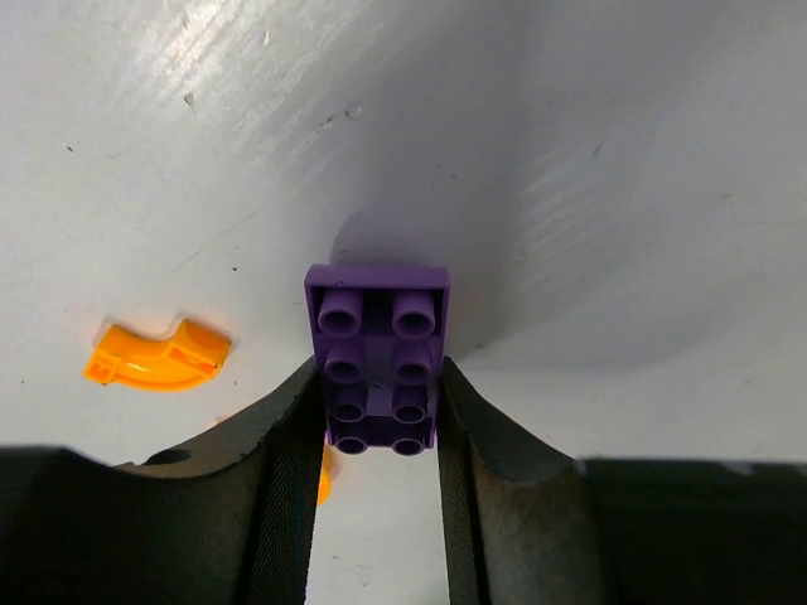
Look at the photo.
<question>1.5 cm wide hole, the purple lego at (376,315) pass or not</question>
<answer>No.</answer>
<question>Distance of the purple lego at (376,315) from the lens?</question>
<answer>Depth: 118 mm.</answer>
